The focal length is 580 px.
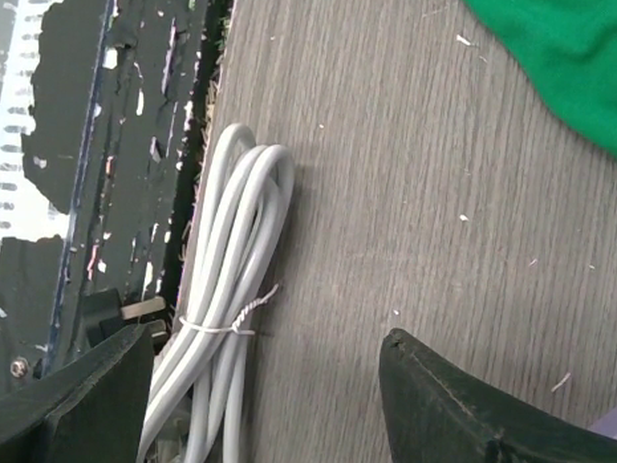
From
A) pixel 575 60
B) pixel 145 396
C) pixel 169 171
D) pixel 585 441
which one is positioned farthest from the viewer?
pixel 169 171

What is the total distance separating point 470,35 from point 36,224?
9.44 inches

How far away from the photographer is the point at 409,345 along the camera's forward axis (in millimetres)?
125

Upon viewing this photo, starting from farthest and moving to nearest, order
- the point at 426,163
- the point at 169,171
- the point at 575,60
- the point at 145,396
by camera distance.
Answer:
the point at 169,171, the point at 426,163, the point at 575,60, the point at 145,396

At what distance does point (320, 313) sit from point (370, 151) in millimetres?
77

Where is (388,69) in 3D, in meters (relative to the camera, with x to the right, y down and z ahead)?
(0.036, -0.073, 0.269)

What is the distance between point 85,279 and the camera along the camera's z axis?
11.70 inches

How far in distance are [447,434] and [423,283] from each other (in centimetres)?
16.3

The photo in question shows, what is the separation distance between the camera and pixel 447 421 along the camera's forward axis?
0.090 meters

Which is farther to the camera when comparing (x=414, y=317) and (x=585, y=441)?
(x=414, y=317)

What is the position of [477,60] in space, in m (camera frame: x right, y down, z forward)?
(0.073, -0.074, 0.258)

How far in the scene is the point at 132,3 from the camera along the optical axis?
12.34 inches

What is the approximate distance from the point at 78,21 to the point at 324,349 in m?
0.226

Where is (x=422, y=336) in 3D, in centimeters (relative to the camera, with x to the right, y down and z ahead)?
(4.9, 4.5, 24.7)

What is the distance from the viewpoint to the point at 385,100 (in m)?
0.267

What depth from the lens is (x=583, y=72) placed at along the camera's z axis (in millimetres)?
230

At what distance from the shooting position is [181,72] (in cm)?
30.0

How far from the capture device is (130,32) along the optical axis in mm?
311

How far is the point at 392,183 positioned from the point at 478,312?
67 millimetres

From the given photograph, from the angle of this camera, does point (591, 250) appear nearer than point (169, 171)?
Yes

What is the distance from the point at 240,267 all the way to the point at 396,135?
0.092 meters

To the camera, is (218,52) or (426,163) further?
(218,52)

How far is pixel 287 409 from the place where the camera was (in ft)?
0.847
